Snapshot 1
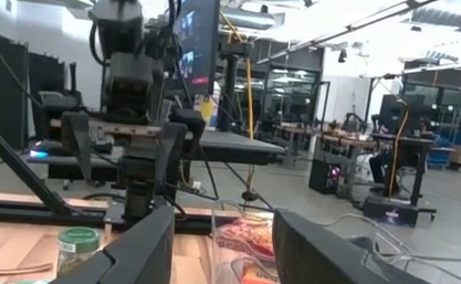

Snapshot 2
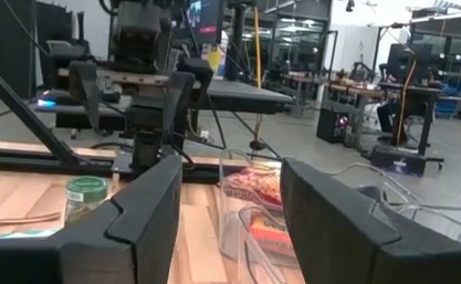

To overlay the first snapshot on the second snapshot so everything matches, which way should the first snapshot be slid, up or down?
Up.
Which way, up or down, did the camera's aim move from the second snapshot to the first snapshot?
Up.
